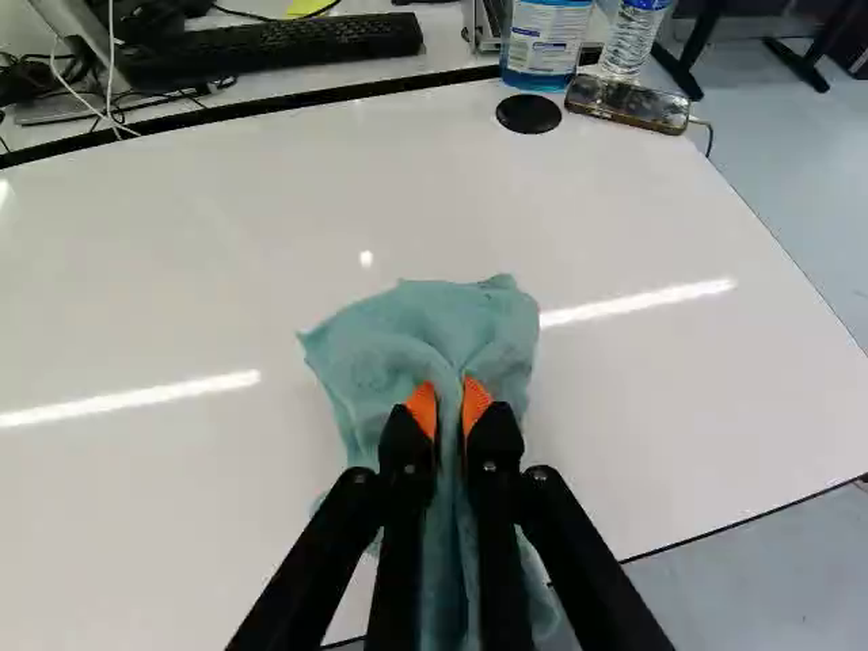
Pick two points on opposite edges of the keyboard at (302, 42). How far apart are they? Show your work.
True size: about 43.9 cm
Edge pixels: (122, 67), (419, 27)
Size in pixels = sqrt((419 - 122)^2 + (67 - 27)^2) = 300 px
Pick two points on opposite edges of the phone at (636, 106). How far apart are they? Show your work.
True size: about 16.1 cm
Edge pixels: (568, 90), (687, 118)
Size in pixels = sqrt((687 - 568)^2 + (118 - 90)^2) = 122 px
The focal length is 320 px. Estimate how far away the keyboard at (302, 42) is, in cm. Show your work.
Depth = focal length * true size / size in pixels = 320 * 43.9 / 300 = 46.8 cm
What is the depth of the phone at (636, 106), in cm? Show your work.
Depth = focal length * true size / size in pixels = 320 * 16.1 / 122 = 42.2 cm
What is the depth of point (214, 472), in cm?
24.5
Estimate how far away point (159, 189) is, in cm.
38.4
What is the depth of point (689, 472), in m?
0.247
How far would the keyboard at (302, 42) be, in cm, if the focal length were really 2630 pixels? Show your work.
Depth = focal length * true size / size in pixels = 2630 * 43.9 / 300 = 384.9 cm
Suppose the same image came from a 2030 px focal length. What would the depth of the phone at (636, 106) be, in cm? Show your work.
Depth = focal length * true size / size in pixels = 2030 * 16.1 / 122 = 267.9 cm
